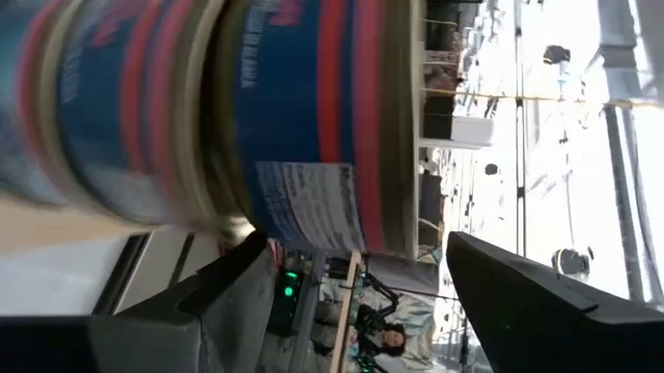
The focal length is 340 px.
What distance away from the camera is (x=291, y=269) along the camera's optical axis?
251.1 centimetres

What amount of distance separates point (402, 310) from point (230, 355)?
12.651 feet

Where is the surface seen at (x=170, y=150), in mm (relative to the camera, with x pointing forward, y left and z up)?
(79, 40, 9)

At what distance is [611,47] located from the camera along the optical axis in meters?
3.344

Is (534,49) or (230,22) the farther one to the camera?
(534,49)

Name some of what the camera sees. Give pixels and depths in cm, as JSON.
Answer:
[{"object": "tins", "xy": [239, 114], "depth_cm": 7.2}]

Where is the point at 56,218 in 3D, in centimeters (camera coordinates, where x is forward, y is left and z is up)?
(25.3, 21.6, -2.3)

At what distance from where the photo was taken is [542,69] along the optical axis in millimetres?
3926

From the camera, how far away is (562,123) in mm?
3601

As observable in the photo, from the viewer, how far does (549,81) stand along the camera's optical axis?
3822mm

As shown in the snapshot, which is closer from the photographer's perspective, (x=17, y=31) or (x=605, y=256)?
(x=17, y=31)

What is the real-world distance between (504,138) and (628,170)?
1.319m

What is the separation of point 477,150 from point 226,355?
183.65 inches

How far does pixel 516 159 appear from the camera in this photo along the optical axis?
392.8cm

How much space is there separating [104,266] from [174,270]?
156.5 cm

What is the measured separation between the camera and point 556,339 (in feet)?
0.203

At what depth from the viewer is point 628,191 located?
2.993m

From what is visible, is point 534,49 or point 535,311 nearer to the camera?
point 535,311
